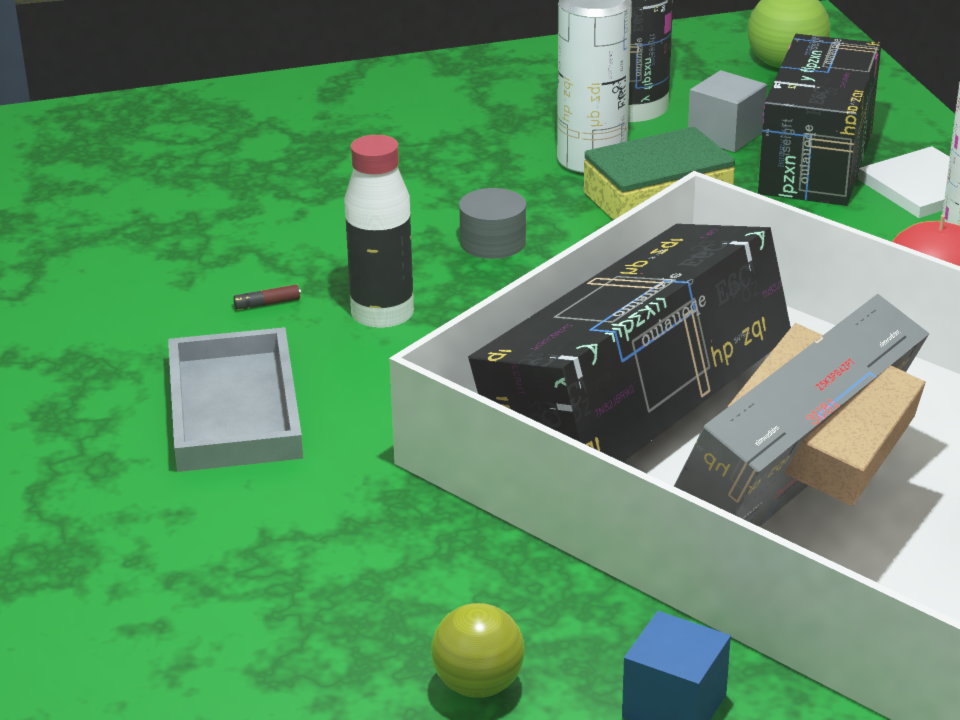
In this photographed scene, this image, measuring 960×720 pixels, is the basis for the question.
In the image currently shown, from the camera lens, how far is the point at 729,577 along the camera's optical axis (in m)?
1.005

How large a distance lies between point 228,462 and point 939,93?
109.46 inches

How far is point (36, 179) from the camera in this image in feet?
4.826

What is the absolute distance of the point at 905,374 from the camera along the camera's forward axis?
1.076 m

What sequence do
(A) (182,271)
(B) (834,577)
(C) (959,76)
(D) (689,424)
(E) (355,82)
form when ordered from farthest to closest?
(C) (959,76), (E) (355,82), (A) (182,271), (D) (689,424), (B) (834,577)

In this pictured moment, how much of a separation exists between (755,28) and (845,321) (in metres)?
0.558

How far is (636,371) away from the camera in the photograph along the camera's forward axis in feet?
3.661

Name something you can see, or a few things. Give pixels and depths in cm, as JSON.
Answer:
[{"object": "block", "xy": [728, 109], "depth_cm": 147.6}, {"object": "can", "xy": [592, 77], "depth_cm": 141.5}]

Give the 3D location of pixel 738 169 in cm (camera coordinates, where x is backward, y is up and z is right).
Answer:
(-146.9, 14.4, 19.6)

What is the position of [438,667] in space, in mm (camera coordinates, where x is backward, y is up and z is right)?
(-973, -154, -21)

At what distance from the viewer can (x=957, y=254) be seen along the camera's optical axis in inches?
48.88

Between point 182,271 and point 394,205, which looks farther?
point 182,271

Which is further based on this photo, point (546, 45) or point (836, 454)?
point (546, 45)

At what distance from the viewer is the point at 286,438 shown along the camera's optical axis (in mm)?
1154

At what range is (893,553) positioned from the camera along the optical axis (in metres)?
1.076

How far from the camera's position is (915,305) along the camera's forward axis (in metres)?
1.225

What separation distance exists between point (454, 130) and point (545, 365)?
49.1cm

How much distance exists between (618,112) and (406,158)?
0.559 ft
